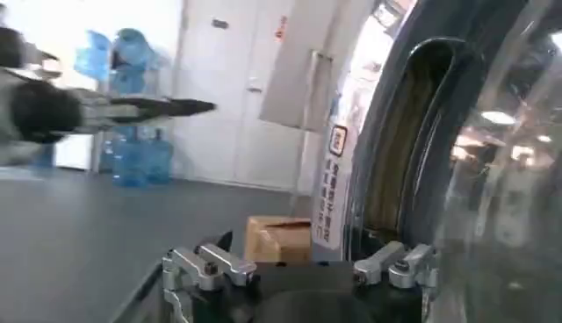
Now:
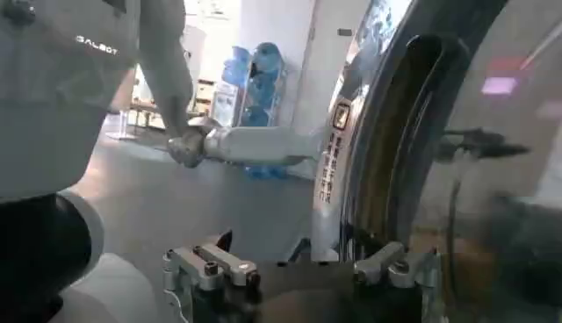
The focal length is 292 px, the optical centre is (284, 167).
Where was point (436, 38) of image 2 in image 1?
moved
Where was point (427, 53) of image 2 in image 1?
moved
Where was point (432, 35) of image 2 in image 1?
moved
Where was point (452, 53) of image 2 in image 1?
moved
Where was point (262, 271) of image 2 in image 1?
on the gripper
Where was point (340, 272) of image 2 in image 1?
on the gripper
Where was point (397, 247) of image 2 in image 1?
on the gripper
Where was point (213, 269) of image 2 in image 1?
on the gripper
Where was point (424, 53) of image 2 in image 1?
moved
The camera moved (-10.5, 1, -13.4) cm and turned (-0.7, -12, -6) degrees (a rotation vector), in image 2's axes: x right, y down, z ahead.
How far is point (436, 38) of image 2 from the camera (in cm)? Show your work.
In image 1: it moved, so can't triangulate
Depth by eye ~ 16.3 cm
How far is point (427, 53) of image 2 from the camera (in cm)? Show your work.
In image 1: it moved, so can't triangulate
Depth by eye ~ 16.3 cm
